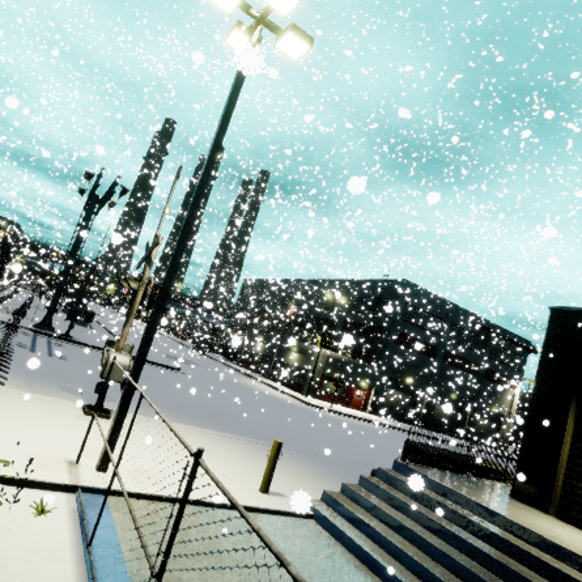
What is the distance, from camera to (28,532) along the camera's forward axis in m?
5.20

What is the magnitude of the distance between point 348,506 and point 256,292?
219ft

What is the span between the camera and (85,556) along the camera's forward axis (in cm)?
513

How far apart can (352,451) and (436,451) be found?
9.24 m

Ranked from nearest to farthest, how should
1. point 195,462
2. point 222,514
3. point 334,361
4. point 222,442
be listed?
1. point 195,462
2. point 222,514
3. point 222,442
4. point 334,361

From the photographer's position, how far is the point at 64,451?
777 cm

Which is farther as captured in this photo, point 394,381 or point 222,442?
point 394,381

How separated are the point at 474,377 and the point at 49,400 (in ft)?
172

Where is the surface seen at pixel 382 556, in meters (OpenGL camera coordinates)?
(1.64, -4.86, -7.87)

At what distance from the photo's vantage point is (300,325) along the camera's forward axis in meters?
54.6

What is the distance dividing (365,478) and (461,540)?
2616mm

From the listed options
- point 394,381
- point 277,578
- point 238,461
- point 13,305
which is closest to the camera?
point 277,578

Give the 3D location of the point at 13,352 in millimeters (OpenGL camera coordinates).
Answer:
(-11108, -2475, -15894)

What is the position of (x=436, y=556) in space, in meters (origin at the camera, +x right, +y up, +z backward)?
(2.59, -4.81, -7.87)

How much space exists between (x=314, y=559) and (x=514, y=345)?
58205 mm

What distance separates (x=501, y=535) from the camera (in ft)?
26.7

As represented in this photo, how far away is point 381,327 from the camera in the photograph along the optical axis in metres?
47.4

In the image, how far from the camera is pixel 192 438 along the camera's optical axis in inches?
466

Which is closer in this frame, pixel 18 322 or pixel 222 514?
pixel 222 514

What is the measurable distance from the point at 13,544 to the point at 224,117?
7865mm

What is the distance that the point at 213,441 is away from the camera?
12.3 meters

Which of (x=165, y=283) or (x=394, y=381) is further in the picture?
(x=394, y=381)

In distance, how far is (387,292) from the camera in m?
48.4
